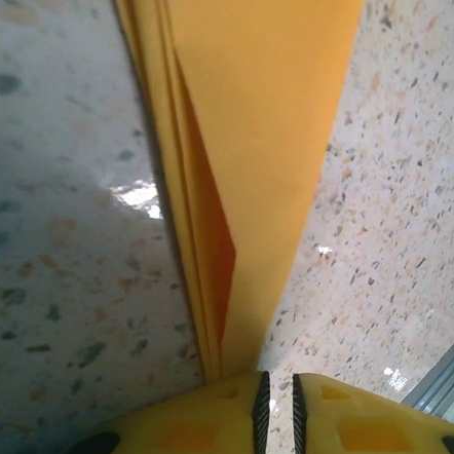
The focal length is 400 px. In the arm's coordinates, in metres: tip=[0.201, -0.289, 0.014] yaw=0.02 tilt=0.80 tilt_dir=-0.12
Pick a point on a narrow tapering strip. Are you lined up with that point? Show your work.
Narrow tapering strip: at (255, 154)
Going straight down, the gripper lands at: (261, 377)
Gap right in the image: about -0.001 m
Gap up in the image: about 0.057 m
Image right, in the arm's axes = (cos(yaw), sin(yaw)) = (cos(0.02), sin(0.02)) = (1.000, 0.020)
Image up, in the arm's axes = (-sin(yaw), cos(yaw)) = (-0.020, 1.000)
Move = gap right * image right + gap up * image up = -0.001 * (1.000, 0.020) + 0.057 * (-0.020, 1.000) = (-0.002, 0.057) m
Goal = tip + move = (0.201, -0.289) + (-0.002, 0.057) = (0.199, -0.232) m
Distance to move = sqrt((-0.002)^2 + 0.057^2) = 0.057 m
Lined up (within 0.02 m)? 0.057 >= 0.02, so no
